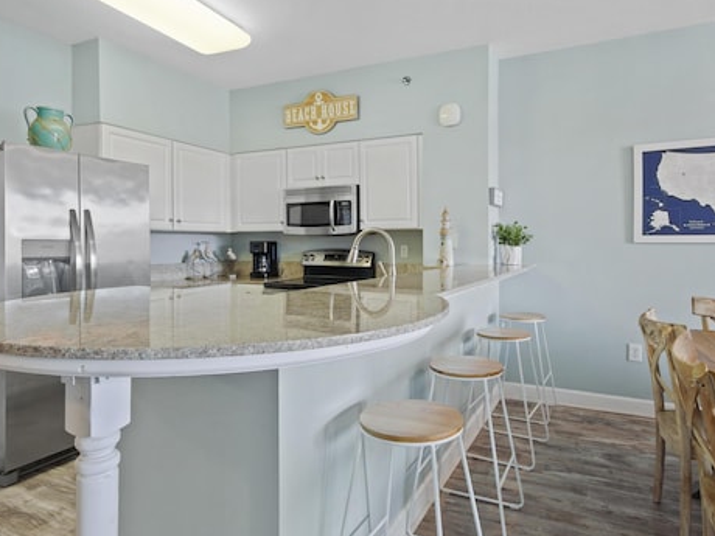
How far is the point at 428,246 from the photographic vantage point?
3544 millimetres

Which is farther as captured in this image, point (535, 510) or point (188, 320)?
point (535, 510)

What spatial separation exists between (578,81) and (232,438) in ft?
11.0

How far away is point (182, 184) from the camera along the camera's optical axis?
3.98 meters

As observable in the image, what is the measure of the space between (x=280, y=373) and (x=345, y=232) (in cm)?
267

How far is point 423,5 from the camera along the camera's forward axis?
110 inches

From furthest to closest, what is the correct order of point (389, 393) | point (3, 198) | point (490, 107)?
point (490, 107) > point (3, 198) > point (389, 393)

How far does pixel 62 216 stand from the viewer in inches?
109

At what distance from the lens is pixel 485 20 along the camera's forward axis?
2958 millimetres

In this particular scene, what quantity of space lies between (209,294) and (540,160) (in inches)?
108

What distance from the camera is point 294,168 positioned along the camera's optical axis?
408 centimetres

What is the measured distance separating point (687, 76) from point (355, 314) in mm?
3187

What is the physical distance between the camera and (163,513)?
4.54ft

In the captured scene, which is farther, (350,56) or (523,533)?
(350,56)

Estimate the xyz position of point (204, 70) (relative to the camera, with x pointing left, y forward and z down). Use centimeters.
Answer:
(124, 395, -162)

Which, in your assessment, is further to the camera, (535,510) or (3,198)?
(3,198)

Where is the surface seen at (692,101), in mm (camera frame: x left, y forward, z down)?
(-2260, 2948, -1122)

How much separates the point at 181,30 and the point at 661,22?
10.1 feet

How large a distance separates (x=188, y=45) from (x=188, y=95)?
0.94 meters

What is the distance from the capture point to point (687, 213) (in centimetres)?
297

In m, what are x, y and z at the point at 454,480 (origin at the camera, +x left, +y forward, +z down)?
(-0.50, 2.35, 1.09)

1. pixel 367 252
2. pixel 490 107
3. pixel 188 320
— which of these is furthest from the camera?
pixel 367 252

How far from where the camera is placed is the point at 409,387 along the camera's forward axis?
1994 millimetres
